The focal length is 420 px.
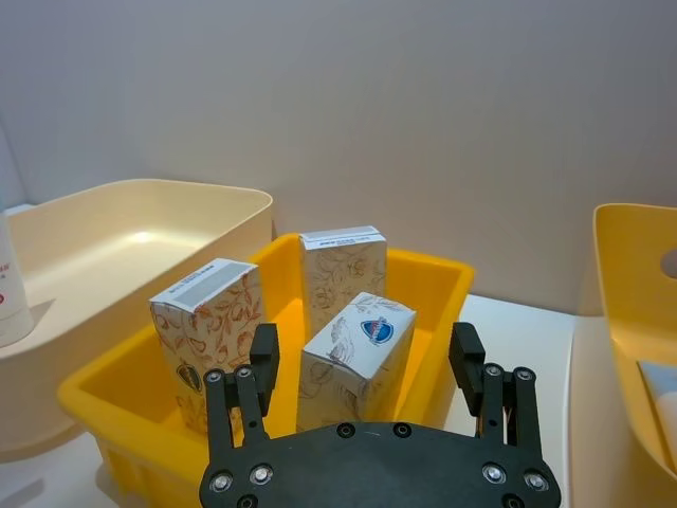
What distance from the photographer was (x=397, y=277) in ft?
1.179

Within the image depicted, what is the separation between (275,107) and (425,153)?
0.558ft

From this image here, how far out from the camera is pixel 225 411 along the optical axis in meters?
0.136

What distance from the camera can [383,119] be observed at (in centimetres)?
40.3

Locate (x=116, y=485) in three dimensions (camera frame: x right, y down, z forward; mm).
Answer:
(-131, 135, 241)

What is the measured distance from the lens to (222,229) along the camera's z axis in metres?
0.532

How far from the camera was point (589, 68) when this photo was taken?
0.321 m

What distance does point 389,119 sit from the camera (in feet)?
1.314

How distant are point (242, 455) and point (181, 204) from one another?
0.482 meters

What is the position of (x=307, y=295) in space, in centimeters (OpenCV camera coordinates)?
(-2.4, 3.1, 30.9)

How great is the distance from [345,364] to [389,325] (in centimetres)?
3.6

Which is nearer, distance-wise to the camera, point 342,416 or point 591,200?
point 342,416

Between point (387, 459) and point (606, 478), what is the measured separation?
0.113 meters

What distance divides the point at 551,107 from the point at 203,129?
376 millimetres

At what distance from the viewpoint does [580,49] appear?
1.046ft

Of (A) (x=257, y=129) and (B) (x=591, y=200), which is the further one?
(A) (x=257, y=129)

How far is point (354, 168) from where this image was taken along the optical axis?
1.434 ft

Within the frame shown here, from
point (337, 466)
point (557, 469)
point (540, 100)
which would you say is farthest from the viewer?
point (540, 100)

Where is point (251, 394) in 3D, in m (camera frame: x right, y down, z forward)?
(-0.030, 0.048, 0.141)

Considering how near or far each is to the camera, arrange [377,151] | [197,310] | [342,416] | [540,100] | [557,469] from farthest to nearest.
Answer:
[377,151]
[540,100]
[557,469]
[197,310]
[342,416]

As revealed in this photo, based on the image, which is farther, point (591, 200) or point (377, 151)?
point (377, 151)

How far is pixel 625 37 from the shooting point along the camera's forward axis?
0.305m

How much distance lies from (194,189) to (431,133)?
1.007 feet
